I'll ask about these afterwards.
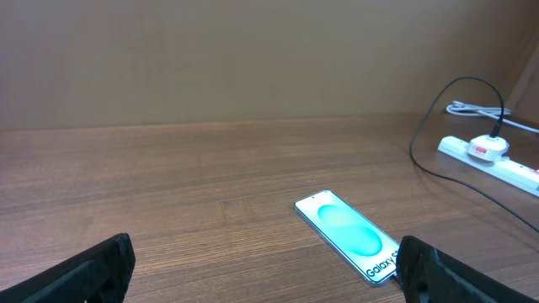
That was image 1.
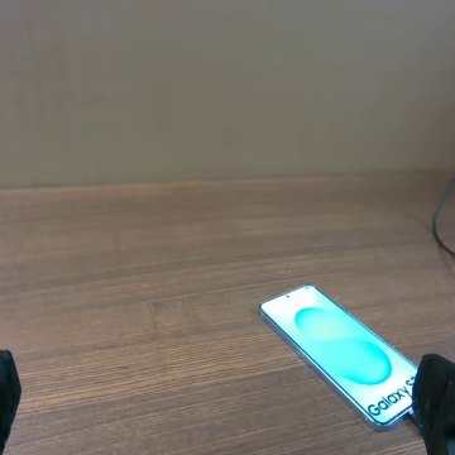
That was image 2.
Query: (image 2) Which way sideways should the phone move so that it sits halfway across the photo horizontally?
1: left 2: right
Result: 1: left
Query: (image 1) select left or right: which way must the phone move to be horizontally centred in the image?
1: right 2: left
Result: 2: left
